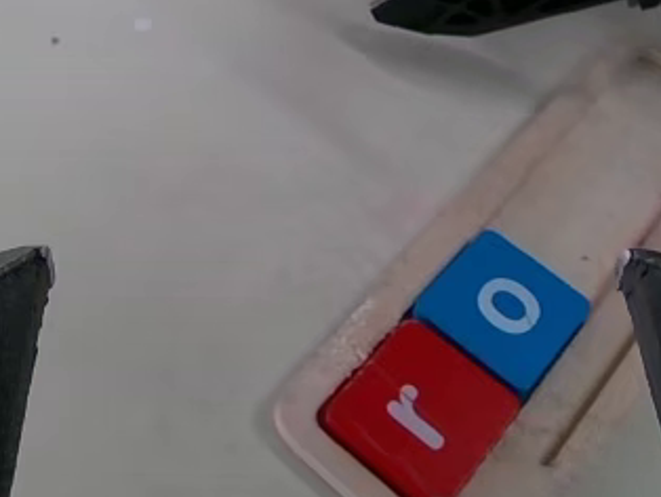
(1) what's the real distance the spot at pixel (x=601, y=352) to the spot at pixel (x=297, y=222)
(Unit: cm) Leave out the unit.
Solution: 7.8
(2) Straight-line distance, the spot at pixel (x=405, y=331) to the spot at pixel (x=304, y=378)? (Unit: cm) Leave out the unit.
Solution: 2.5
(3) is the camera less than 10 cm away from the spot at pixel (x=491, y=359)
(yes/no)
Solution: No
